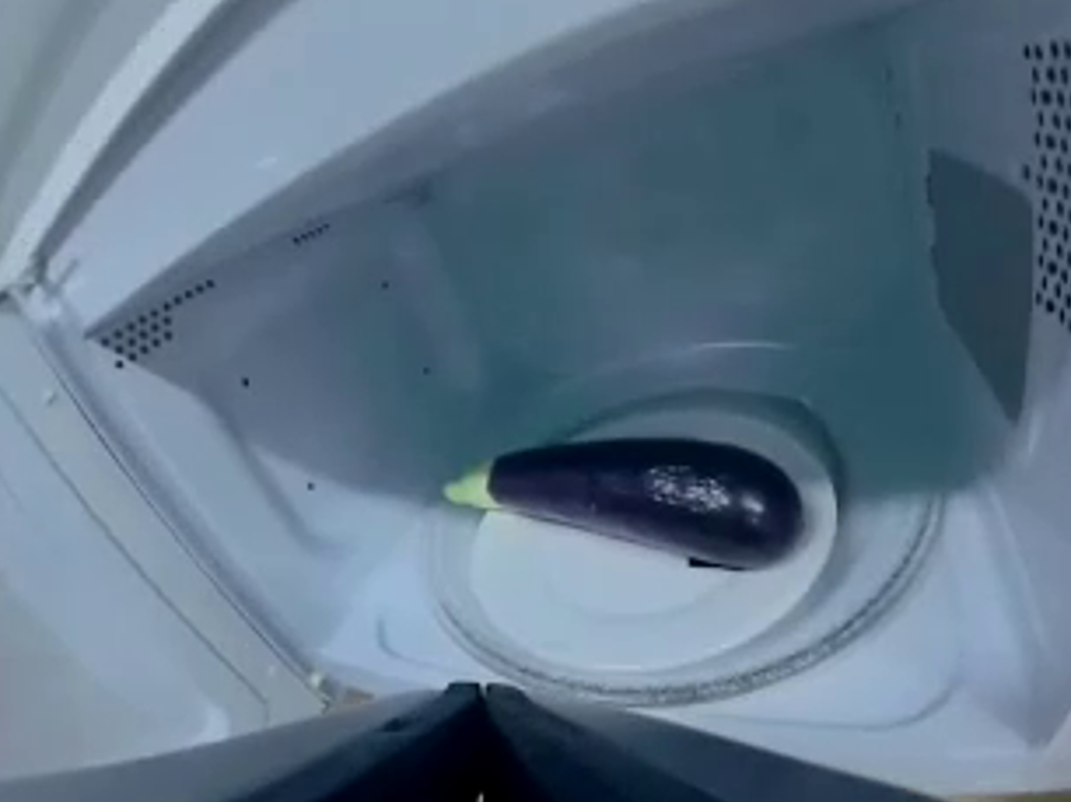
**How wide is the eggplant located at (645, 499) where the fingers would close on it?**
41 mm.

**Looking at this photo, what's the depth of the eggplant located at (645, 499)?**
199 mm.

